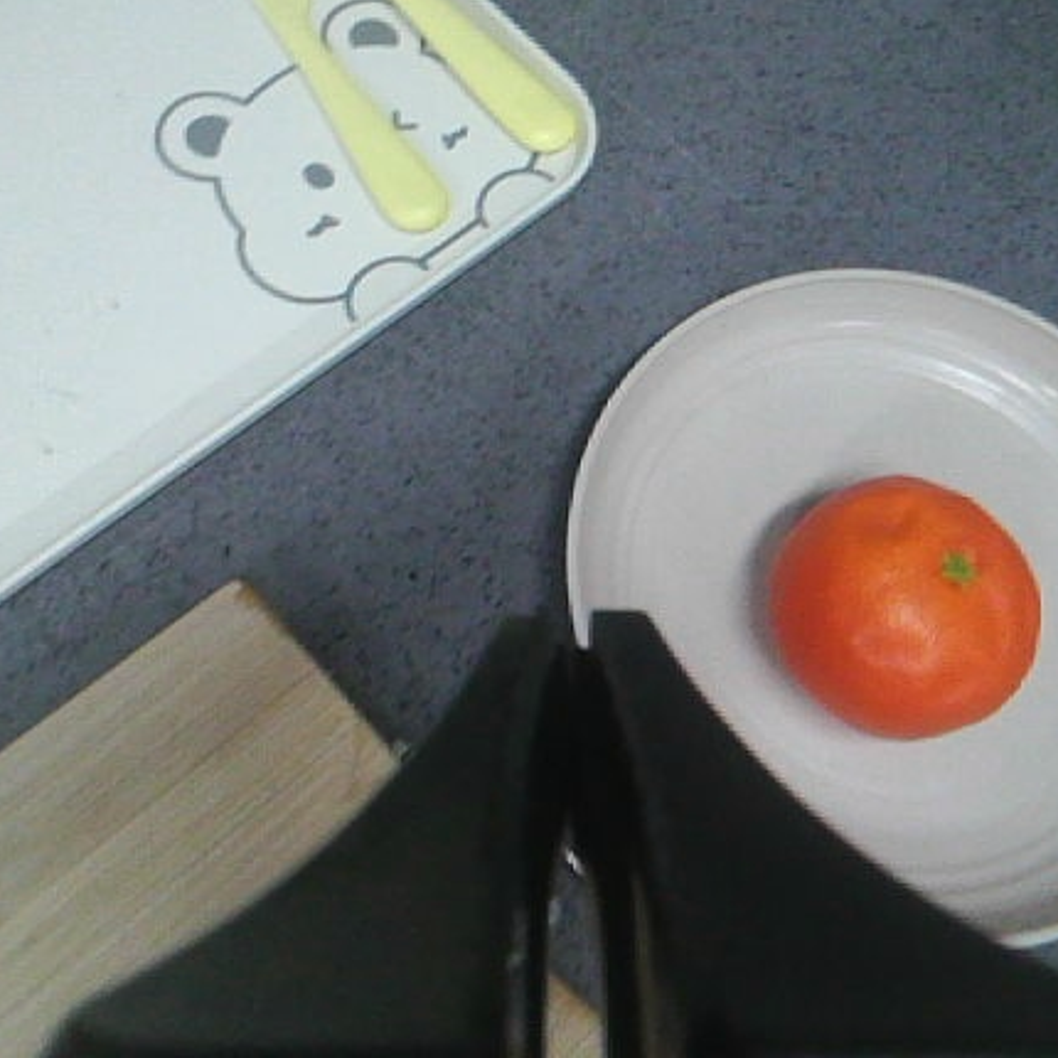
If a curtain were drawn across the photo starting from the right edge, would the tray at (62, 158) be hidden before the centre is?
no
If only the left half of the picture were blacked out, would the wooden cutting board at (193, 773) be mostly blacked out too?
yes
